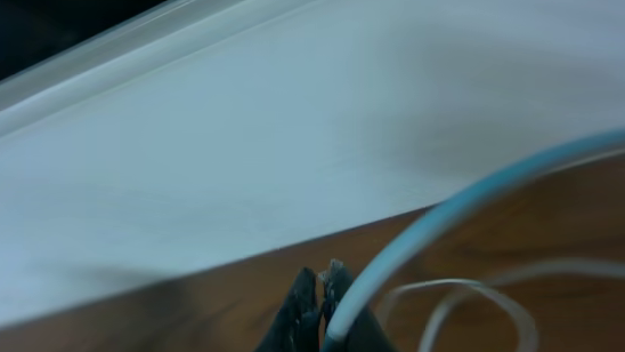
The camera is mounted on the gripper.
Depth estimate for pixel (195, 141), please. ~37.7 cm
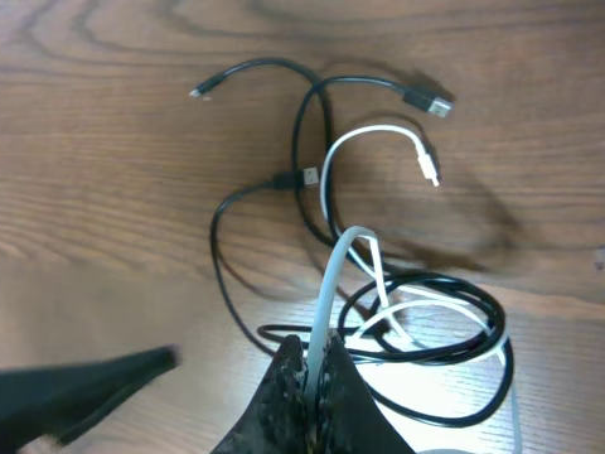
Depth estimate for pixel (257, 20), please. ~34.0 cm
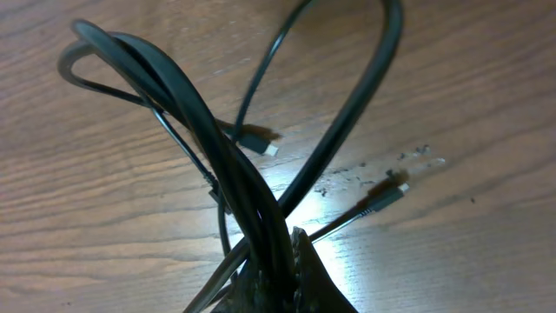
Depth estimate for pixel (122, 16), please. ~17.4 cm
